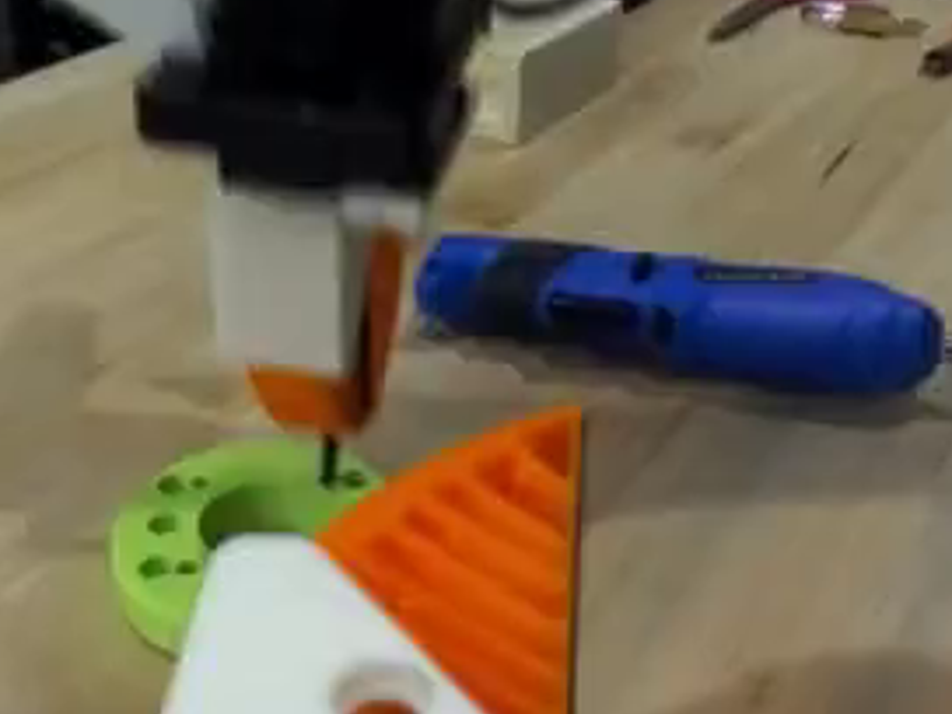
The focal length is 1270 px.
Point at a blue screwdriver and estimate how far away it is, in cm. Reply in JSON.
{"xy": [789, 330], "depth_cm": 47.6}
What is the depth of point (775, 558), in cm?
42.1
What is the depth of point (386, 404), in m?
0.478
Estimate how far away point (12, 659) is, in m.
0.365
